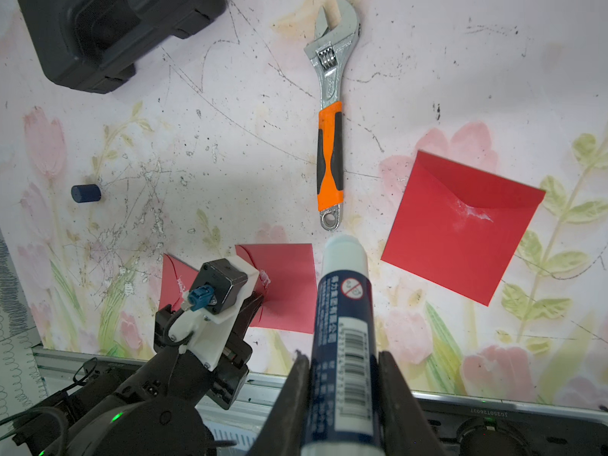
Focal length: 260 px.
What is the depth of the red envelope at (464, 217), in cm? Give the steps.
Actual size ≈ 10.9 cm
Edge pixels: (440, 285), (482, 171)
Apparent size = √((482 − 440)² + (285 − 171)²) = 121 px
Distance from the camera = focal length × actual size / apparent size = 260 × 10.9 / 121 = 23.4 cm
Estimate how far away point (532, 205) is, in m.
0.220
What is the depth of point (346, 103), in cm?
25.4
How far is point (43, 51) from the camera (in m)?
0.287
